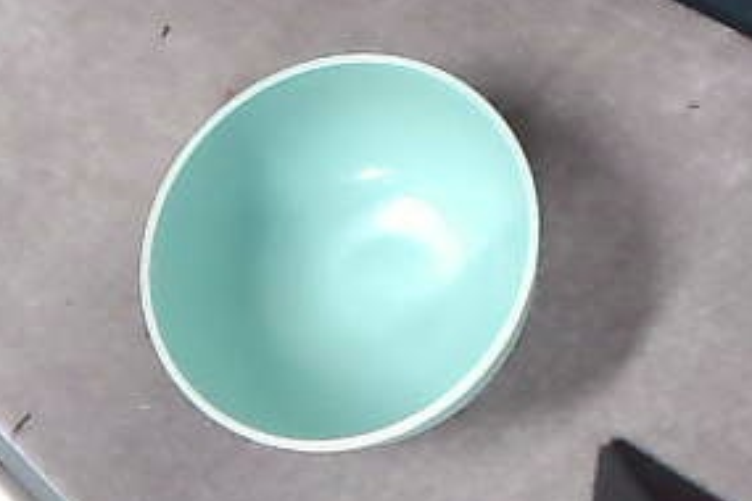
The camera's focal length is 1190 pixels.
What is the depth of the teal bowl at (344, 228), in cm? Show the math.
Real size ≈ 11.9 cm
Edges: (339, 56), (339, 449)
Size in pixels = 449 - 56 = 393 px
Distance = focal length × real size / size in pixels = 1190 × 11.9 / 393 = 36.0 cm
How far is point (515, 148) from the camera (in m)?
0.310
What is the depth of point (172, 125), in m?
0.448
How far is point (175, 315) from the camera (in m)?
0.350
